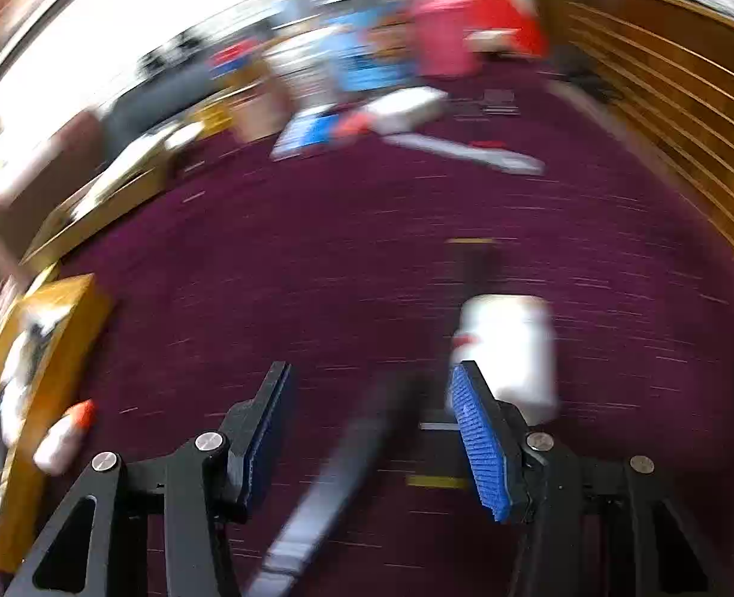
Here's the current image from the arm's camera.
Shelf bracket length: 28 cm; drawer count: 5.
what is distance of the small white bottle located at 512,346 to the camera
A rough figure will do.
15 centimeters.
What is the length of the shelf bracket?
28 cm
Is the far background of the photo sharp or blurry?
Blurry
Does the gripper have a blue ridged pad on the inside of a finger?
Yes, a blue ridged pad is visible on the inside of the right finger.
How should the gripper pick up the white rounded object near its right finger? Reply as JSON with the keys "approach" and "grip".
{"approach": "move slowly and center the object between the fingers", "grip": "close gently around its sides"}
